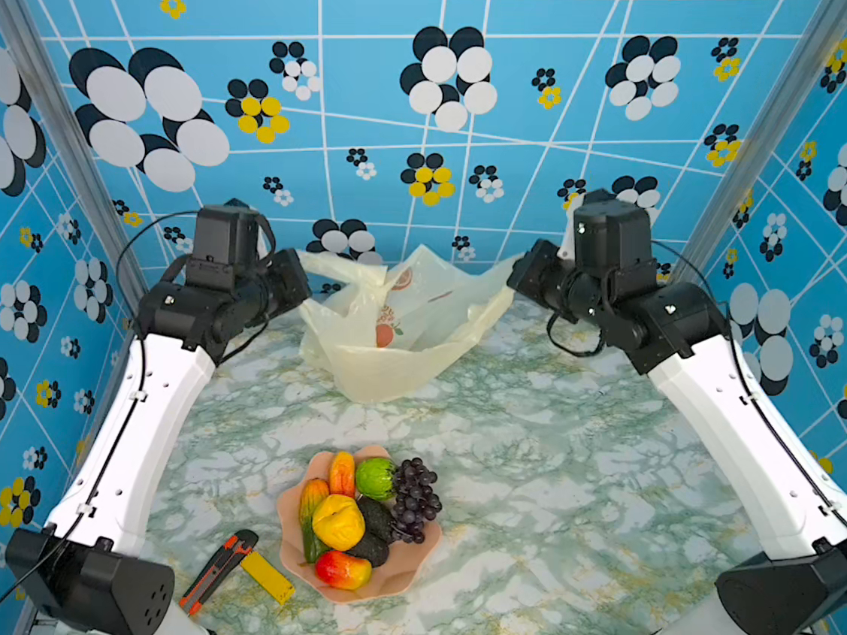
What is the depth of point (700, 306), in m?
0.50
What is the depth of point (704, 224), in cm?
109.4
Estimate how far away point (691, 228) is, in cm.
112.7
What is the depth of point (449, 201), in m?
1.09
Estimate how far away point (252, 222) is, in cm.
55.9
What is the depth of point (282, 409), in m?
1.05
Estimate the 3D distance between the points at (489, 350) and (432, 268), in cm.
38.9
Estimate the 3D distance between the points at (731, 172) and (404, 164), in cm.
59.7
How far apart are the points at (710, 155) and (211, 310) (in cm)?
96.2
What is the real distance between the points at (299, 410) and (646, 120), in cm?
80.3
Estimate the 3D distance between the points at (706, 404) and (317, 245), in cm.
84.9
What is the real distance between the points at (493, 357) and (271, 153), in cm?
58.2
